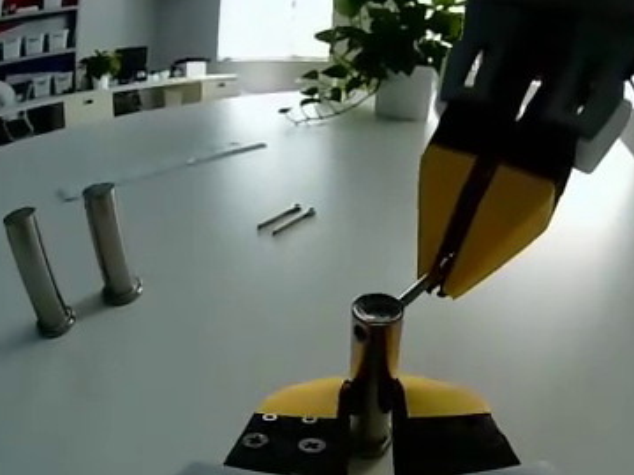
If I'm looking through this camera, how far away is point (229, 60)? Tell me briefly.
Around 149.3 inches.
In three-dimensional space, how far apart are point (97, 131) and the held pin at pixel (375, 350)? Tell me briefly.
Roughly 31.4 inches.
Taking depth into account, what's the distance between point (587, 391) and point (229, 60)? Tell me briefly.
I'd say 171.0 inches.
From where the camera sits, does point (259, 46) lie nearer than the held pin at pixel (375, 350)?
No
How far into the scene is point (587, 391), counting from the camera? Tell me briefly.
5.0 inches or so.
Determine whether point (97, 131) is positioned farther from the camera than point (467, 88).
Yes
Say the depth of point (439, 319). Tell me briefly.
The depth is 7.3 inches.
